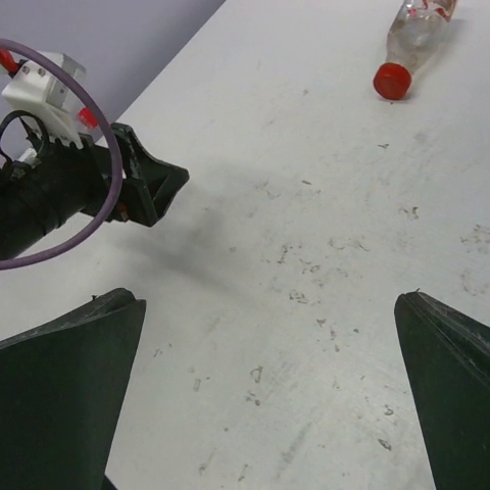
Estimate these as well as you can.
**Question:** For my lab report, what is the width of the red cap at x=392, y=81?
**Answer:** About 1.6 inches, judging by the image.

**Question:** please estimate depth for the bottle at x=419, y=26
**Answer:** 19.5 inches from the camera.

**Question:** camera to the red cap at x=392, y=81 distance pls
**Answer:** Around 19.2 inches.

